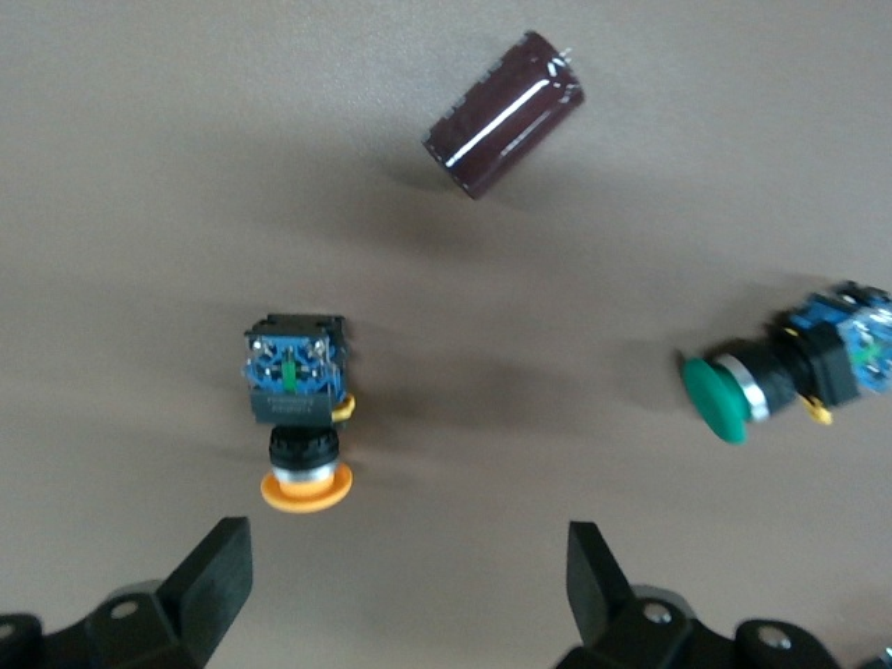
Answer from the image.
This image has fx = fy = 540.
how far to the green button at (786, 379) from the fingertips
Answer in inches.
about 6.1 inches
How would you describe where the yellow button at (297, 414) is, relative to the fingers, on all three gripper axes in inches?
left 1.9 inches / up 0.9 inches / forward 2.2 inches
to get to the dark cylindrical capacitor at (505, 116), which way does the gripper go and how far on each axis
Answer in inches.
right 1.2 inches / up 5.1 inches / forward 1.2 inches
